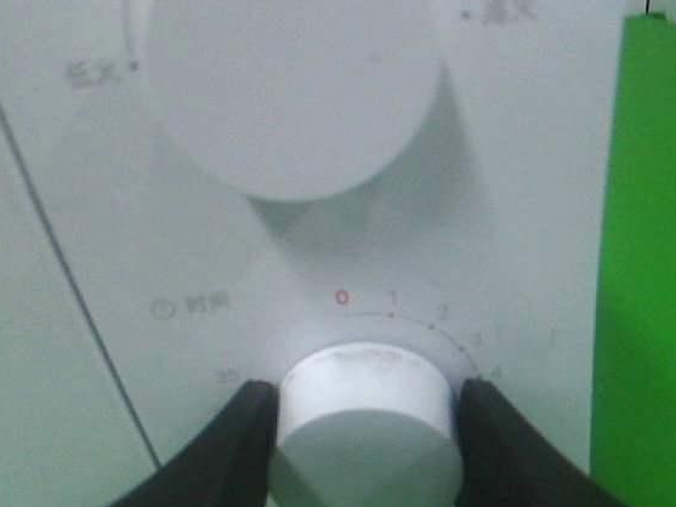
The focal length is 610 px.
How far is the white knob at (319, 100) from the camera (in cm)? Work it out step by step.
Real size: about 3.6 cm
Edge pixels: (151, 100), (432, 100)
Size in pixels = 432 - 151 = 281 px
Depth = focal length * real size / size in pixels = 610 * 3.6 / 281 = 7.8 cm
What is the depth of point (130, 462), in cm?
12.7
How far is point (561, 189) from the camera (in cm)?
10.1
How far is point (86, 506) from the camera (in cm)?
13.4
